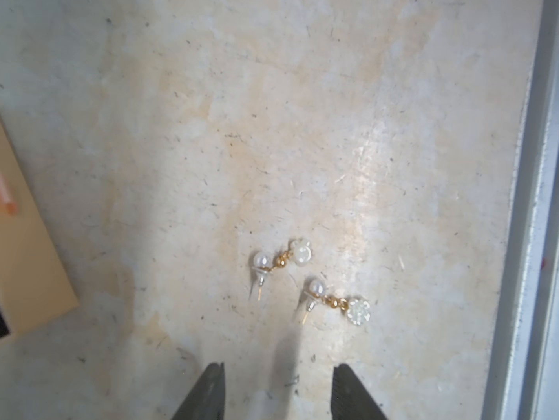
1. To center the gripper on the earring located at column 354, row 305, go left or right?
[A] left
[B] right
[B] right
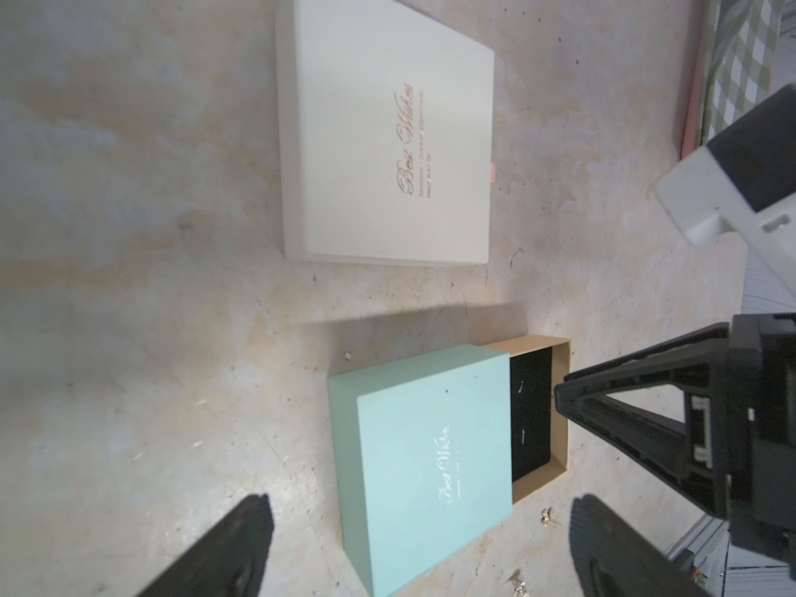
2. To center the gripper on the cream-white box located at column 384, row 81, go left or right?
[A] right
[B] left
[B] left
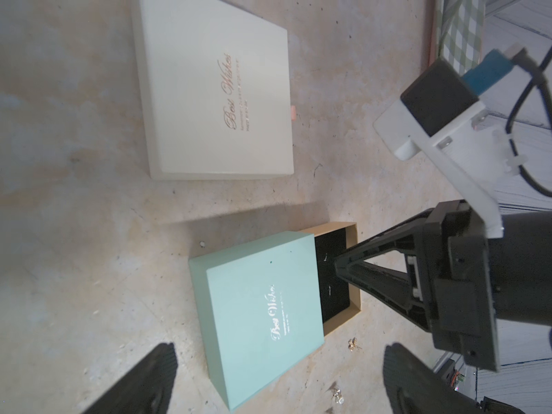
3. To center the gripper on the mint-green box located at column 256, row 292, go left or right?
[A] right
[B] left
[B] left
